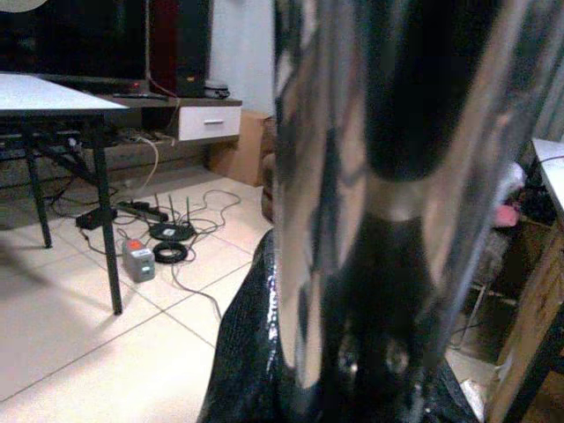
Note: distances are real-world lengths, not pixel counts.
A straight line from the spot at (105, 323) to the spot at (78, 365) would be 6 in long.
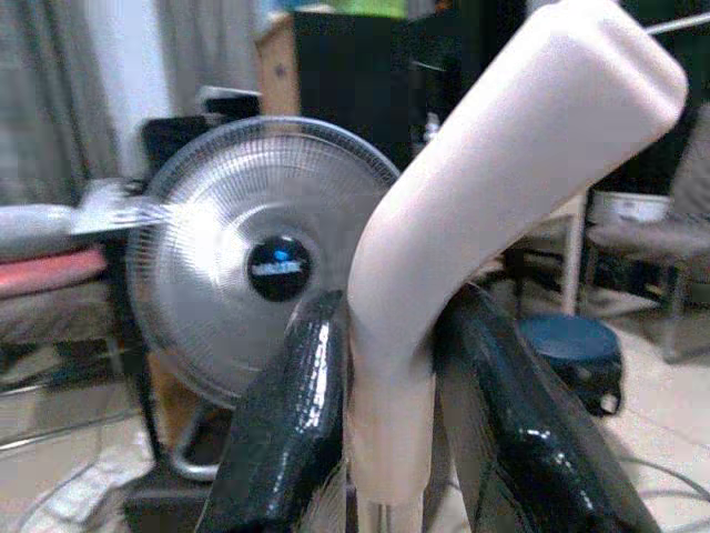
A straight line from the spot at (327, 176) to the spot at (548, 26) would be 26 in long.
